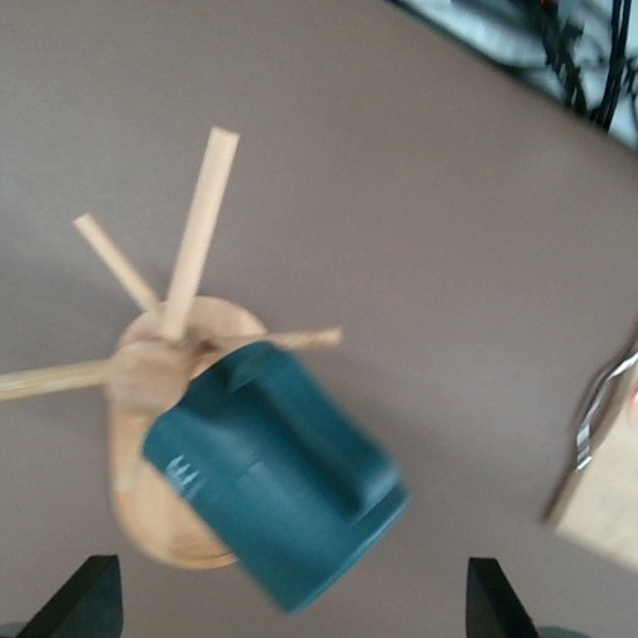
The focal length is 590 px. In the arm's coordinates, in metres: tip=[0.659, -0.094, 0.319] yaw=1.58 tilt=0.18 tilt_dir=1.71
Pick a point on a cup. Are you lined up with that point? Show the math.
Cup: at (275, 473)
Spot straight below the gripper: (274, 519)
Error right in the picture ≈ 0.001 m
Error up in the picture ≈ 0.017 m
Picture right, in the arm's axes = (cos(yaw), sin(yaw)) = (cos(1.58), sin(1.58)) = (-0.009, 1.000)
Picture up, in the arm's axes = (-sin(yaw), cos(yaw)) = (-1.000, -0.009)
Move = error right × picture right + error up × picture up = 0.001 × (-0.009, 1.000) + 0.017 × (-1.000, -0.009) = (-0.017, 0.001) m
New position = tip + move = (0.659, -0.094) + (-0.017, 0.001) = (0.642, -0.093) m
Length of the move = √((-0.017)² + 0.001²) = 0.017 m
Lined up (within 0.02 m)? 0.017 < 0.02, so yes
